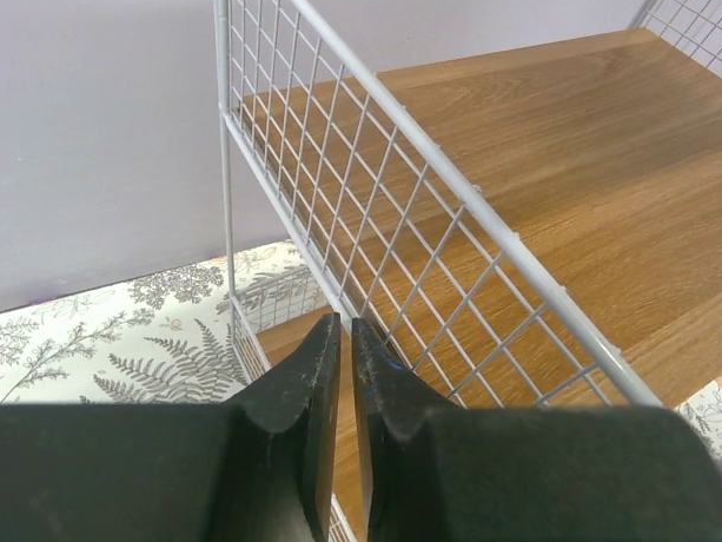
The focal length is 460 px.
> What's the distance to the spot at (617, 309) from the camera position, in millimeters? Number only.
167
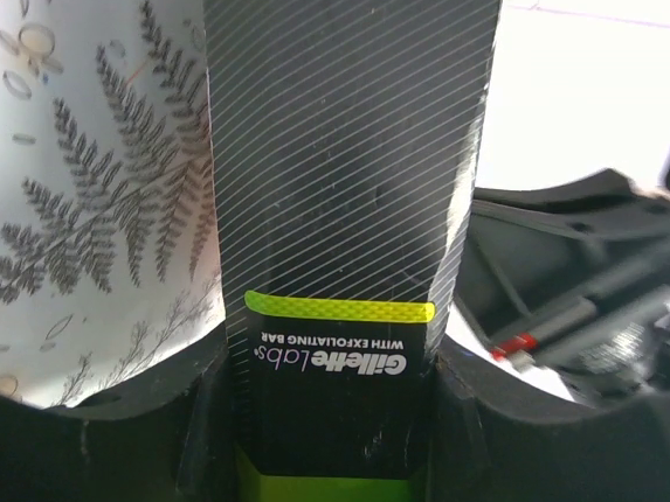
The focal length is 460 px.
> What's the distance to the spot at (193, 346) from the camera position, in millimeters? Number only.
104
